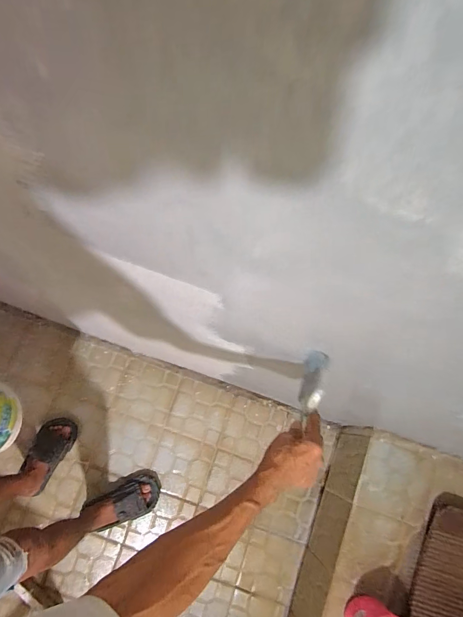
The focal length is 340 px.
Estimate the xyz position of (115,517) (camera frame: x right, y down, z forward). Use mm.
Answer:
(-358, 646, 905)

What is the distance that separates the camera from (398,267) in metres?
0.318

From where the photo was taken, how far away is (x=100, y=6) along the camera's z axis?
18.5 centimetres

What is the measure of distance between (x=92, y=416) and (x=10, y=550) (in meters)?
0.583

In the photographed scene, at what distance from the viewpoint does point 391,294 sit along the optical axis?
362mm

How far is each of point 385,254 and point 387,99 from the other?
139mm

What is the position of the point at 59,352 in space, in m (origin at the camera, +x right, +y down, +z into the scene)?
(-0.628, 0.166, 1.131)

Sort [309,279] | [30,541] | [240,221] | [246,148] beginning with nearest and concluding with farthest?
[246,148]
[240,221]
[309,279]
[30,541]

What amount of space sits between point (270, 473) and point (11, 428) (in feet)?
1.740

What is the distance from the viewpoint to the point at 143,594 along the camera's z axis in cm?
27.5

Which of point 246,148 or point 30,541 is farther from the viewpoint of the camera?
point 30,541

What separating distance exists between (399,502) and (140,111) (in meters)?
1.118

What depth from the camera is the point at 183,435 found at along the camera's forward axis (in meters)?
1.108

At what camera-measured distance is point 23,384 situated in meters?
1.057

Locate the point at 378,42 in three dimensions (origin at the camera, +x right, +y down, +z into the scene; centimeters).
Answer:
(6.0, -11.0, 17.4)

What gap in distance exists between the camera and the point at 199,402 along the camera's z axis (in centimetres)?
115.6

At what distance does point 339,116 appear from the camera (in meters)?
0.207

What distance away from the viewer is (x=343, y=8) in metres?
0.166

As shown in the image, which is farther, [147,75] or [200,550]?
[200,550]

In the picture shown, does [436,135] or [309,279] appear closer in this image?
[436,135]

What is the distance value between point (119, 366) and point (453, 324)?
102.3 cm

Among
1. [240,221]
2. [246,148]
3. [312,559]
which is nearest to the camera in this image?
[246,148]

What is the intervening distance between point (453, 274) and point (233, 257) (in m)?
0.192
